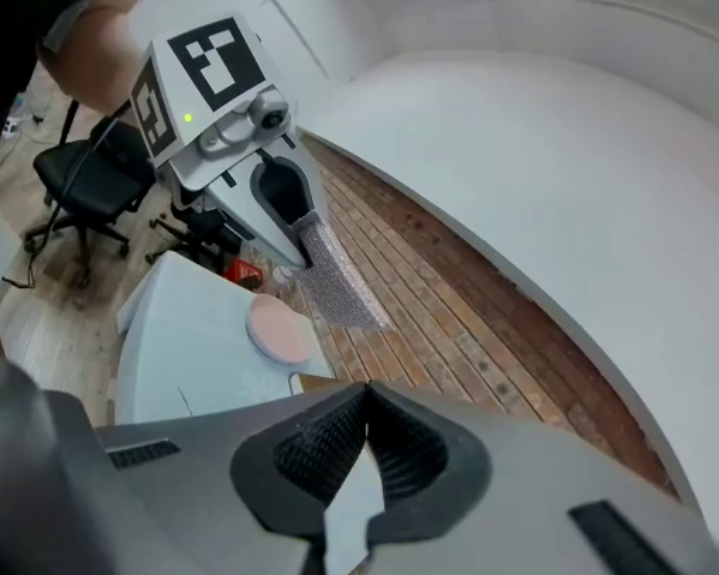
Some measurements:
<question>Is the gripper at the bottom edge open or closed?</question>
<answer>The gripper's fingertips appear closed, meeting at the tip.</answer>
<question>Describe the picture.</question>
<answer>A wrist-view photo shows dark gripper fingers in front, another gripper with black-and-white markers holding a grey textured item, a white table with a pink round object, black office chairs, and a wood-plank surface beside a white wall.</answer>
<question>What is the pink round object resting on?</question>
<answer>A white table</answer>
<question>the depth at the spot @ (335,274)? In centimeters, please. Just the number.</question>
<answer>17.6</answer>
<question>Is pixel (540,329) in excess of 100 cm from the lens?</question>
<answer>no</answer>
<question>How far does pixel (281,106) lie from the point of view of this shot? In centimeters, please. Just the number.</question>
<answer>12.4</answer>
